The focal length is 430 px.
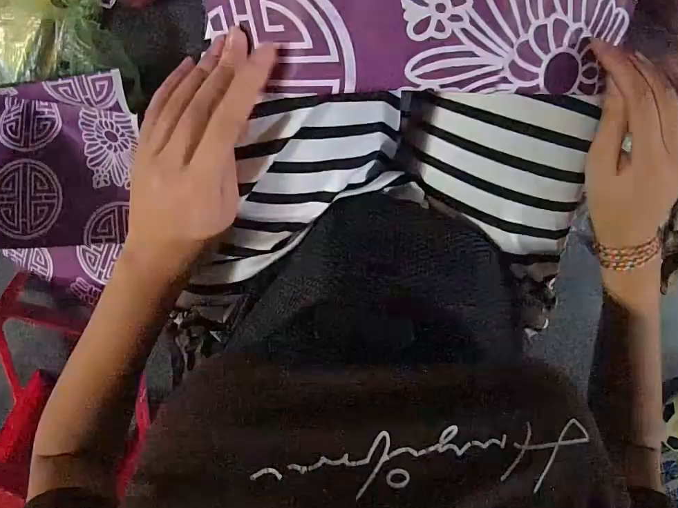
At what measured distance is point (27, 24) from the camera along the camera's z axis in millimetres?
445

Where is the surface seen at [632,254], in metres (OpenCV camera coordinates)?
(0.201, -0.001, 0.241)

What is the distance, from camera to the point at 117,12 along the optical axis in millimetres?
510

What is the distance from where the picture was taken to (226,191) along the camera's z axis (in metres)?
0.248

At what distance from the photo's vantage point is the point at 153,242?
0.245m

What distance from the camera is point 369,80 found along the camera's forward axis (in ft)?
0.691

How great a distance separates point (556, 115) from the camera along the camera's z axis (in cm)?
24.6

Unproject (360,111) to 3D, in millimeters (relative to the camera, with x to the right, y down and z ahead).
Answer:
(15, -91, 262)

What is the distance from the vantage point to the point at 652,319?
0.865 feet

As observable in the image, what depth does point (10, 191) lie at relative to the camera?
523mm

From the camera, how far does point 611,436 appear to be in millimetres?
265
